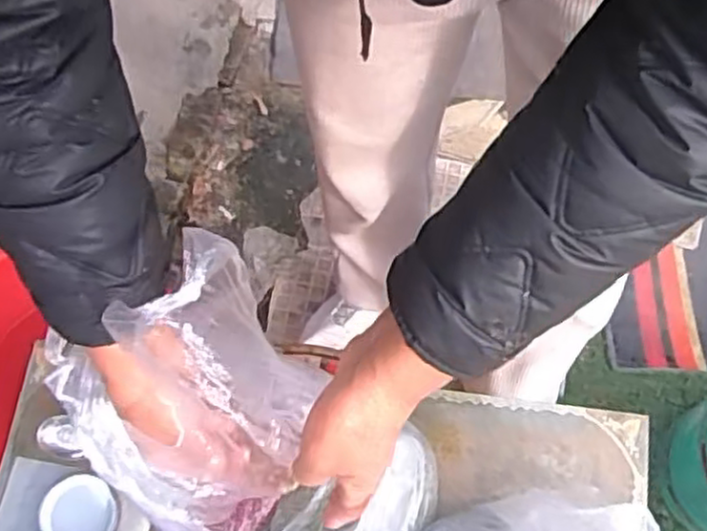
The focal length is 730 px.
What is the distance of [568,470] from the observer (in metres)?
0.663

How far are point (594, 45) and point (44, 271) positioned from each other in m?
0.328

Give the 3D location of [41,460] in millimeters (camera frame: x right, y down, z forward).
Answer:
(-288, 182, 683)

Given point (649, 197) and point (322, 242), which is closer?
point (649, 197)

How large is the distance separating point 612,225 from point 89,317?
314 millimetres

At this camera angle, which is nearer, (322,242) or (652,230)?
(652,230)

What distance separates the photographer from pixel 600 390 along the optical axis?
1.183 metres

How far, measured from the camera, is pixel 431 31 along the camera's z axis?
677 millimetres

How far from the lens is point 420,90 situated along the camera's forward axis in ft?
2.449

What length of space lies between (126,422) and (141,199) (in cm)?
16.1

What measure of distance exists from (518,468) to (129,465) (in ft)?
1.149

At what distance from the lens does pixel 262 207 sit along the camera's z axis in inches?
53.55

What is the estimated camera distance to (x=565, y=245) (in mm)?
343

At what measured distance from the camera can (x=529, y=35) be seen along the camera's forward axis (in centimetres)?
60.0

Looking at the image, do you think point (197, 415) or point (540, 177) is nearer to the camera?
point (540, 177)

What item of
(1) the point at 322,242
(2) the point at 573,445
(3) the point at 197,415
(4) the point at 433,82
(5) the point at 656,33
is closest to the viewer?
(5) the point at 656,33

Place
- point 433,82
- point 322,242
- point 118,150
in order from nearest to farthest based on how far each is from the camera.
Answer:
point 118,150
point 433,82
point 322,242

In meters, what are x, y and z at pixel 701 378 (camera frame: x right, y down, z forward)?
(0.585, 0.190, 1.188)

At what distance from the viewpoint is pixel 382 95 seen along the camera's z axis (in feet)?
2.441

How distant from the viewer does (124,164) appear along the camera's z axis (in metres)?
0.449

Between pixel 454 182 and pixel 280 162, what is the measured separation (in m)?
0.337

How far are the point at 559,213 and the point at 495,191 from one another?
0.037 m

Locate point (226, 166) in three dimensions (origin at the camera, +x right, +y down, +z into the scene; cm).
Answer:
(-23.3, -18.0, 140.2)
